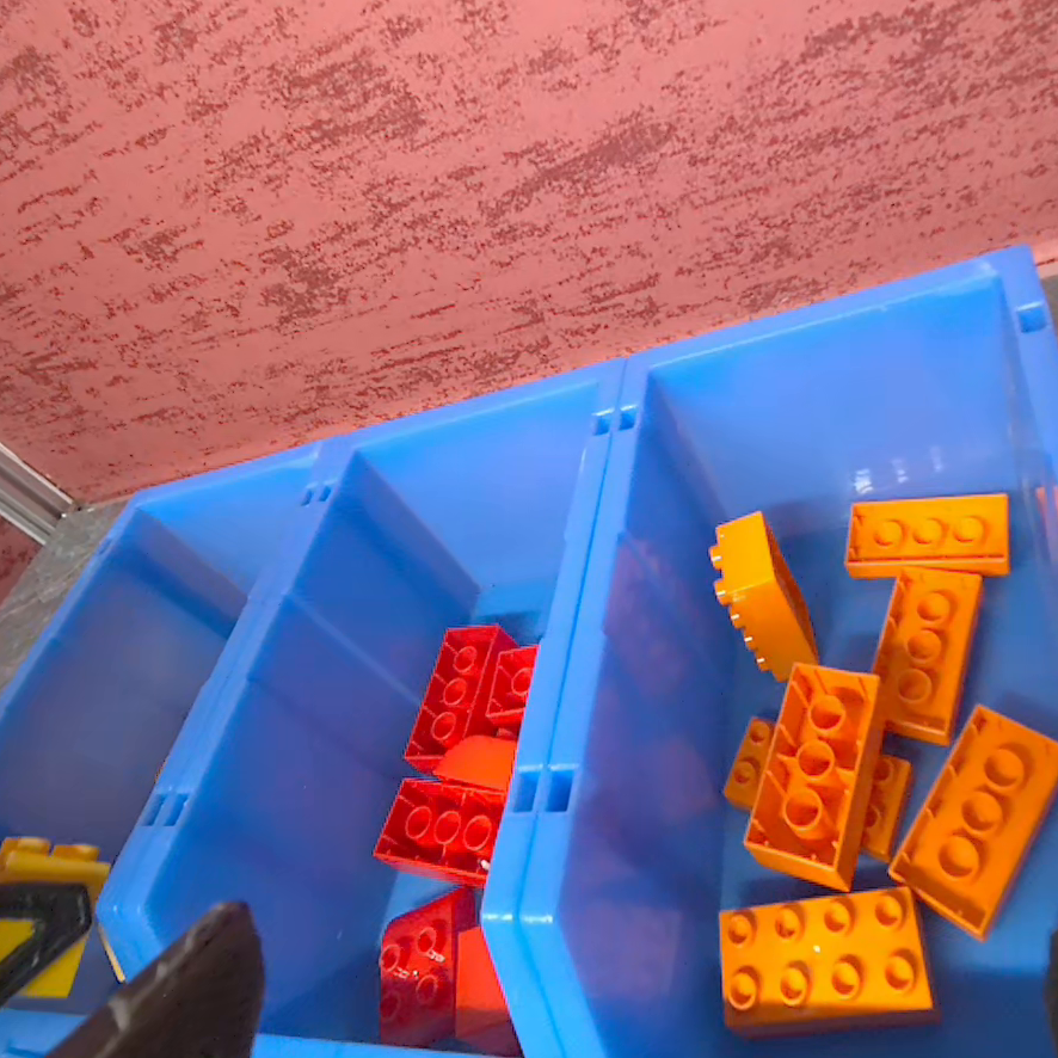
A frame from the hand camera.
If a scanner moves across this frame left to right, which of the red lego located at (438, 836) or the orange two-by-four brick located at (972, 831) gets scanned earlier?
=> the red lego
If the red lego located at (438, 836) should be pushed toward the orange two-by-four brick located at (972, 831), do the fingers go on its left or right side in the camera image?
=> left
